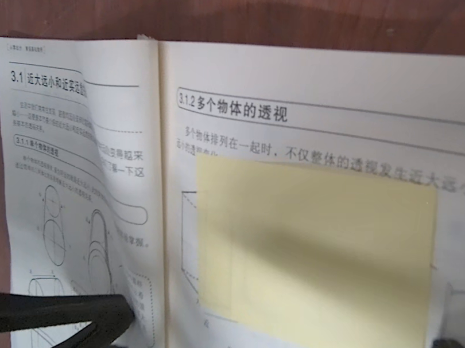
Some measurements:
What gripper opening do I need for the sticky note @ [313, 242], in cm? 5.5 centimeters
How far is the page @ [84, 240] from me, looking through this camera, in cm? Around 20.8 centimeters.
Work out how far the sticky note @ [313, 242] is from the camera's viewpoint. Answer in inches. Depth: 4.6 inches.
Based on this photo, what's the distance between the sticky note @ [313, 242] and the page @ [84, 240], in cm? I get 14.9 centimeters.
